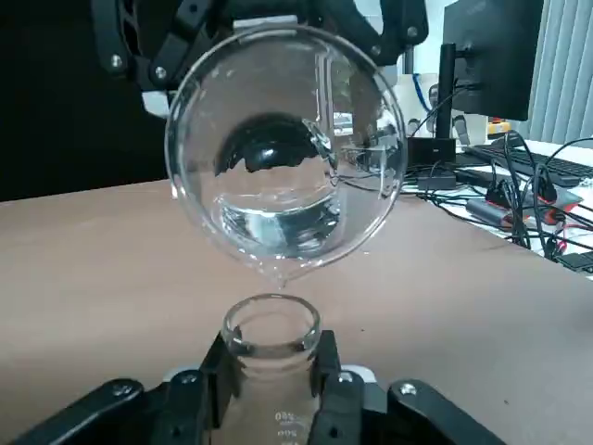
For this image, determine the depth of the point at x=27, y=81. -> Approx. 101.6 cm.
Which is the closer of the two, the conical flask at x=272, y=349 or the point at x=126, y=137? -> The conical flask at x=272, y=349.
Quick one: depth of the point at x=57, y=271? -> Approx. 58.7 cm.
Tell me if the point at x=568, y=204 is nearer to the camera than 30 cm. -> No.
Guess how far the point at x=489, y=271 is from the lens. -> Approx. 47.5 cm.
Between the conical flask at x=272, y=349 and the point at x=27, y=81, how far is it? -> Approx. 125.7 cm.
